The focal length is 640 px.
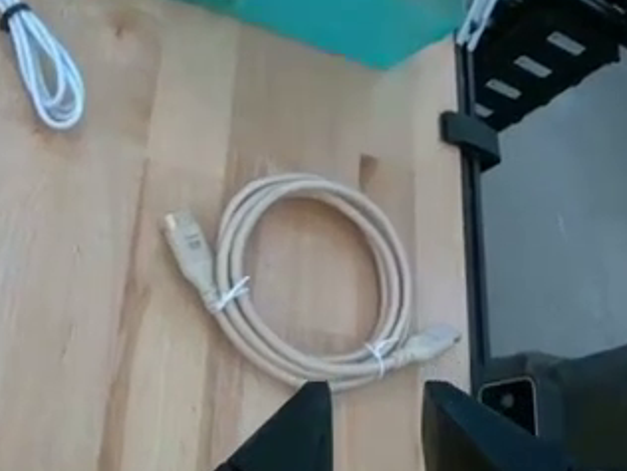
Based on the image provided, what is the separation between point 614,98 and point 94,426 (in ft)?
7.849

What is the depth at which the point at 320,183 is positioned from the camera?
0.389 meters

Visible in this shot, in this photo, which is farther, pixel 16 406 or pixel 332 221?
pixel 332 221

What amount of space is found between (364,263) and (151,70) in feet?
0.566

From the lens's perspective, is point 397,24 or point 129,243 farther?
point 397,24

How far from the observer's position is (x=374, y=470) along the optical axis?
0.360 metres

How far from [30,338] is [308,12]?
26.7 centimetres

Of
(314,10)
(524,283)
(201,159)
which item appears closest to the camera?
(201,159)

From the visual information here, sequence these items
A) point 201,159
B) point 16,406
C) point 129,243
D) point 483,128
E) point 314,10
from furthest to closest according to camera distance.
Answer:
point 483,128
point 314,10
point 201,159
point 129,243
point 16,406

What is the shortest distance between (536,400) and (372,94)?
0.239m

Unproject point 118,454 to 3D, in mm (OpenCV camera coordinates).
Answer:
(-92, 103, 296)

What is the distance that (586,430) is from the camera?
3.016ft

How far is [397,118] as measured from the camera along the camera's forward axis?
1.566 ft

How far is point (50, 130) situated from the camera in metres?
0.340

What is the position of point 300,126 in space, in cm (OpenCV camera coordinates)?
(-0.8, -7.0, 42.7)

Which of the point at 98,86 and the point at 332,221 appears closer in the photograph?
the point at 98,86

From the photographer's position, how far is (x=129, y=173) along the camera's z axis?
1.157ft

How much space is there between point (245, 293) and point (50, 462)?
0.404ft

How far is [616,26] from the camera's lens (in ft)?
2.218

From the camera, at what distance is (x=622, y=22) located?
679 mm

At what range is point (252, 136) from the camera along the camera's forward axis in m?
0.404

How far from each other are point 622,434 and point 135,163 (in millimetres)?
808

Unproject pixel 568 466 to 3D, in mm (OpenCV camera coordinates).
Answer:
(29, 26, 71)
